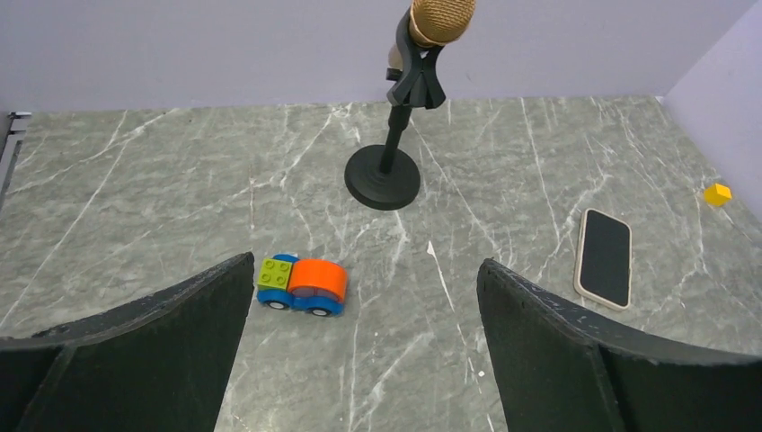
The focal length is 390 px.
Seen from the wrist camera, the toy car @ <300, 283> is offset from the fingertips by 3.1 in to the left.
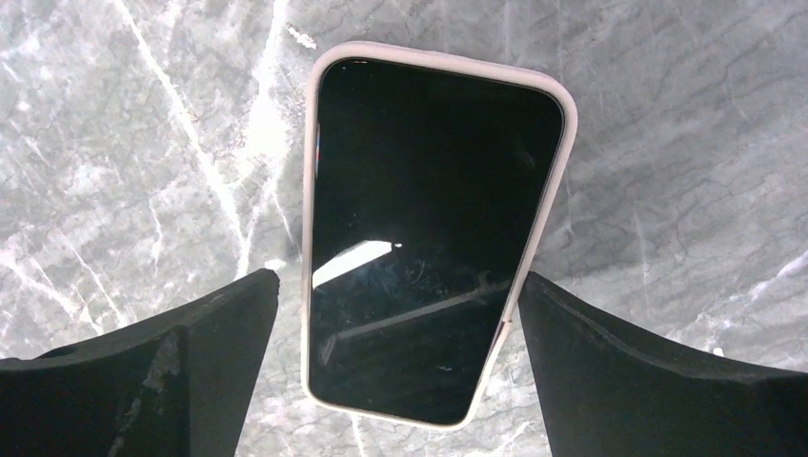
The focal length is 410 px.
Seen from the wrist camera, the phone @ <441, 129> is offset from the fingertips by 0.6 in to the right.
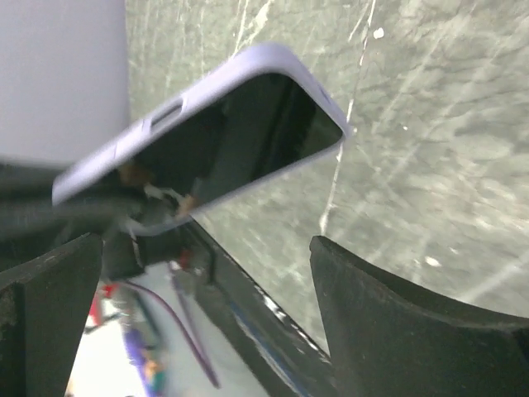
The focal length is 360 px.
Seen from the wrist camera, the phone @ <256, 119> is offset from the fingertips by 0.8 in to the right.
